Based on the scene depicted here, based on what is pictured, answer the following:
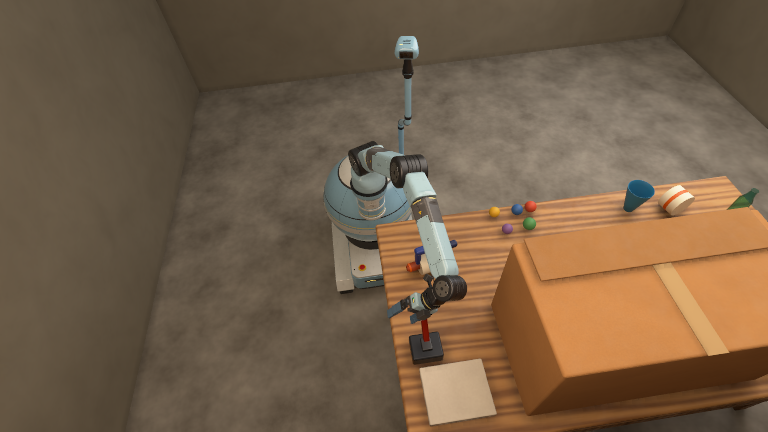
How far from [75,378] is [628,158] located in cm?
374.2

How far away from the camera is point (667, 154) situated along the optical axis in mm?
3229

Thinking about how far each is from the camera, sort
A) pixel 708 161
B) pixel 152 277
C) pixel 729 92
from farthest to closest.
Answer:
pixel 729 92
pixel 708 161
pixel 152 277

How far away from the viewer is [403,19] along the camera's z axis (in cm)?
372.3

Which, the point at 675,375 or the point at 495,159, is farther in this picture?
the point at 495,159

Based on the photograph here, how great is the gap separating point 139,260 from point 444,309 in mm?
1941

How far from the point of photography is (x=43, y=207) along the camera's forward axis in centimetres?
185.2

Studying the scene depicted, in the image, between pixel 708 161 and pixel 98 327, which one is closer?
pixel 98 327

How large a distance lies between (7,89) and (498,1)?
11.603ft

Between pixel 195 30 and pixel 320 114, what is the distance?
1.25 m

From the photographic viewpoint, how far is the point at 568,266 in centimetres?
130.6

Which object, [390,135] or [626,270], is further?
[390,135]

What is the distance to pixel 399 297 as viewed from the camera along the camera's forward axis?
5.860 ft

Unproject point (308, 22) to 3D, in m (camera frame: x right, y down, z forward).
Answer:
(-0.656, -1.682, 3.626)

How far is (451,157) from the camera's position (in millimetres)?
3320

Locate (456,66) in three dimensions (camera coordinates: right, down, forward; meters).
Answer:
(0.708, -1.460, 4.075)

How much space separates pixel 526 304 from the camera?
132.3cm

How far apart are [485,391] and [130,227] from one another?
7.281 ft

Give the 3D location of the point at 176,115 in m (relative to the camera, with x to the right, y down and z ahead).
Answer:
(-1.695, -0.821, 3.407)

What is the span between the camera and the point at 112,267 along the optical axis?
2286 mm

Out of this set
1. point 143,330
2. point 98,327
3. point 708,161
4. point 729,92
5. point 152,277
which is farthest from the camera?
point 729,92

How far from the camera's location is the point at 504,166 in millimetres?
3233

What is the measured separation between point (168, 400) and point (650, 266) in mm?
2397
